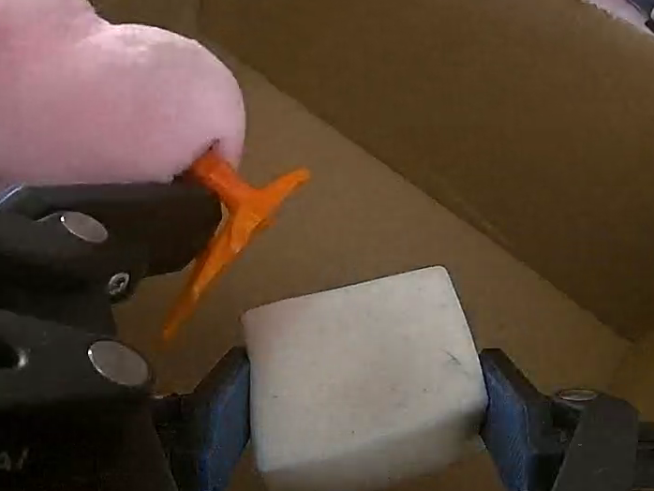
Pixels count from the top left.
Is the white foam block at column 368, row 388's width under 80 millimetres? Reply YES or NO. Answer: YES
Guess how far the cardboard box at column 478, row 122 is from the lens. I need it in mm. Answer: 237 millimetres
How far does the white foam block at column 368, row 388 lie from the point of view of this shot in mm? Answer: 127 millimetres
